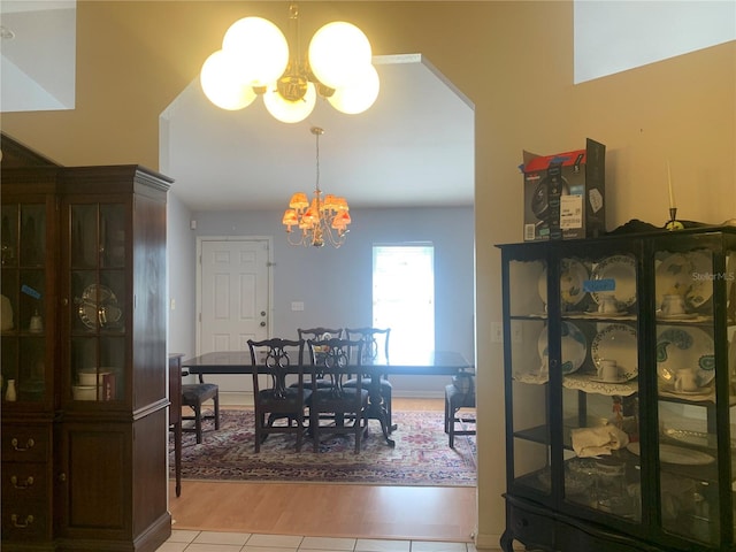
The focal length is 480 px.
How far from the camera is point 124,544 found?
233cm

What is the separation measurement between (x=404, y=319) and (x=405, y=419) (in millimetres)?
1454

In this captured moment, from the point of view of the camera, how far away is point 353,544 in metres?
2.54

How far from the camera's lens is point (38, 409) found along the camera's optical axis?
2.33 metres

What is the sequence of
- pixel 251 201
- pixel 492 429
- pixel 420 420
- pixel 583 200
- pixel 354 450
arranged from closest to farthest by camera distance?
pixel 583 200 → pixel 492 429 → pixel 354 450 → pixel 420 420 → pixel 251 201

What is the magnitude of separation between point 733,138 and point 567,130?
2.32ft

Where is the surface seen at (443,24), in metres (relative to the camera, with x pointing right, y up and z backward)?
(0.41, 1.38, -2.62)

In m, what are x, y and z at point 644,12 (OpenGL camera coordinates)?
(1.55, 1.48, -2.67)

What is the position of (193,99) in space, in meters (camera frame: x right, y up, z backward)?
(-1.43, 1.45, -3.91)

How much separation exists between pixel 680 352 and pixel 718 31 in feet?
5.72

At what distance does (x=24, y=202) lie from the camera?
2404 millimetres

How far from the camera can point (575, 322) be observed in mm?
2246

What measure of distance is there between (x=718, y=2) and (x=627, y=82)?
28.8 inches

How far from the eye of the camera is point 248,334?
6.22 m

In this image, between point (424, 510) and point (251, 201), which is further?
point (251, 201)

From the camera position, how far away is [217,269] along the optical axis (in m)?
6.29

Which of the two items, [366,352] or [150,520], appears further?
[366,352]

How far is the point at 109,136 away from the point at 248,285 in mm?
3615

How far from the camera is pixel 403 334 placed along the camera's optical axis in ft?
20.0

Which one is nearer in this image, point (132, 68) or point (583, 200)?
point (583, 200)

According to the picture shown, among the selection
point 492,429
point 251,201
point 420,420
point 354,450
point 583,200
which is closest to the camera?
point 583,200

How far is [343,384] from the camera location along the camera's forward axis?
443cm

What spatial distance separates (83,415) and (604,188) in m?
2.76
